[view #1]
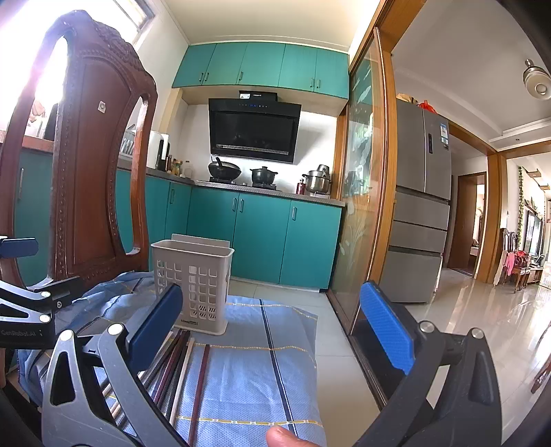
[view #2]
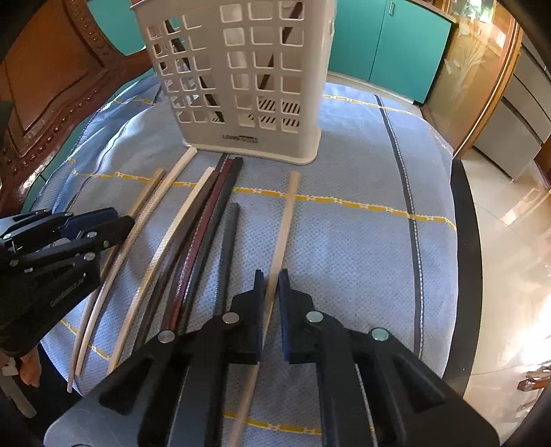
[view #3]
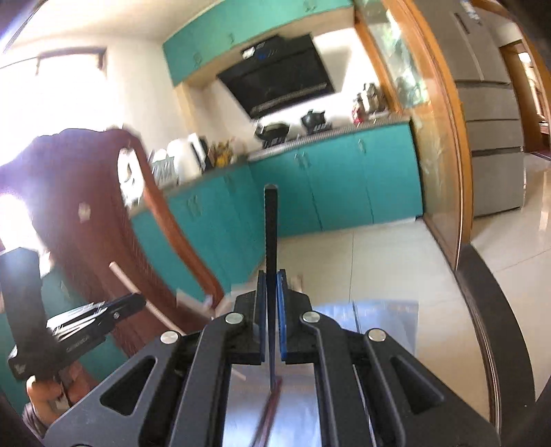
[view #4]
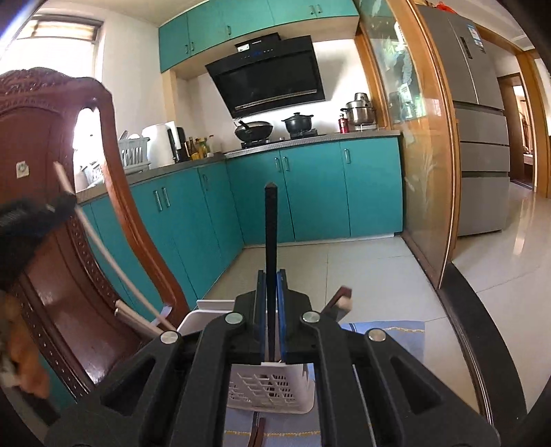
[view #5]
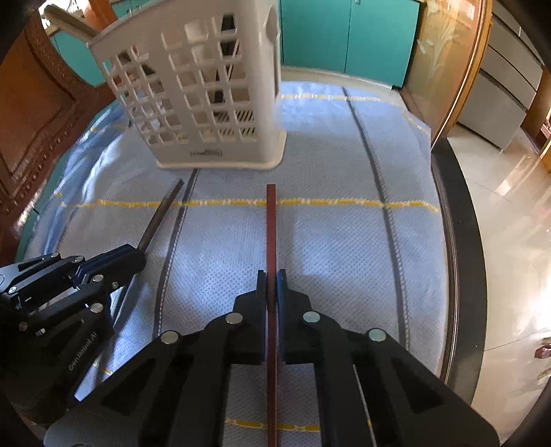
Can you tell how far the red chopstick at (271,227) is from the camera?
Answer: Maybe 0.14 m.
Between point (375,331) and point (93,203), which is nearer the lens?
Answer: Point (375,331), I think.
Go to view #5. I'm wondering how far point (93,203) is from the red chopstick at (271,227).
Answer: Straight line: 0.20 m.
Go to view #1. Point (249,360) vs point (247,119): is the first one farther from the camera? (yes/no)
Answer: No
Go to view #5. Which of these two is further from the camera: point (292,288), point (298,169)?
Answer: Point (298,169) is the farther one.
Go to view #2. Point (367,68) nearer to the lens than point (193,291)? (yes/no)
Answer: No
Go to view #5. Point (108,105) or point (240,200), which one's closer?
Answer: Point (240,200) sits closer.
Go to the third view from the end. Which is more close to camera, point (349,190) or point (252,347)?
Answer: It looks like point (252,347) is nearer.
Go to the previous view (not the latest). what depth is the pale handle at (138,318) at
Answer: 0.16 m, roughly.
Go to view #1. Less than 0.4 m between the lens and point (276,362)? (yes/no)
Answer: Yes
